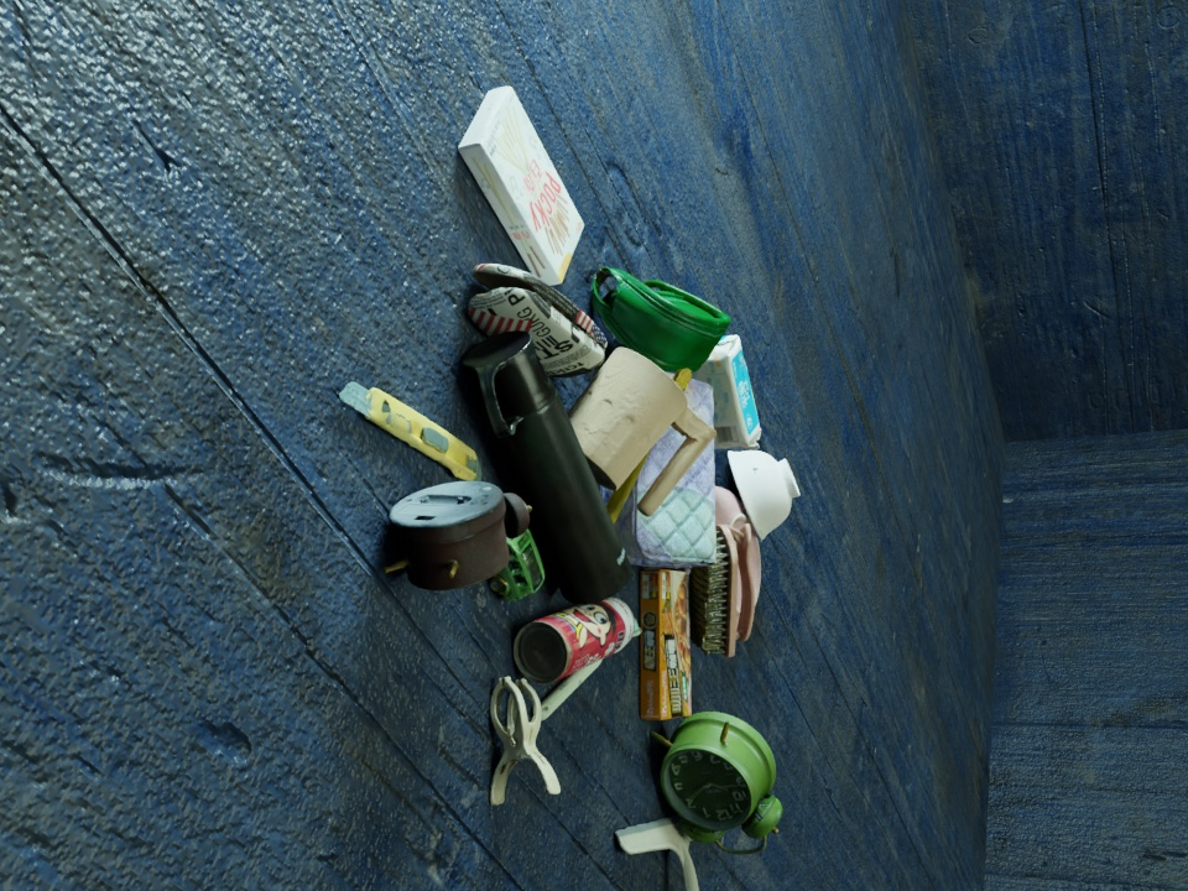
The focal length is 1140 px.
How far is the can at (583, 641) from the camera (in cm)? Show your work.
Edge pixels: (515, 665), (630, 609)
True size across the line of sight ≈ 11.2 cm
Size in the image = √((630 - 515)² + (665 - 609)²) = 128 px
Distance = focal length × true size / size in the image = 1140 × 11.2 / 128 = 99.8 cm
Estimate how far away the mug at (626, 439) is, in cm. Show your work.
Edge pixels: (696, 412), (611, 516)
True size across the line of sight ≈ 12.3 cm
Size in the image = √((696 - 611)² + (516 - 412)²) = 134 px
Distance = focal length × true size / size in the image = 1140 × 12.3 / 134 = 104.6 cm
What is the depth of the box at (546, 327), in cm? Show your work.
Edge pixels: (472, 274), (605, 358)
True size across the line of sight ≈ 13.4 cm
Size in the image = √((605 - 472)² + (358 - 274)²) = 157 px
Distance = focal length × true size / size in the image = 1140 × 13.4 / 157 = 97.3 cm
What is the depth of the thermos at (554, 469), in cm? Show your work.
Edge pixels: (485, 338), (600, 601)
True size across the line of sight ≈ 24.1 cm
Size in the image = √((600 - 485)² + (601 - 338)²) = 287 px
Distance = focal length × true size / size in the image = 1140 × 24.1 / 287 = 95.7 cm
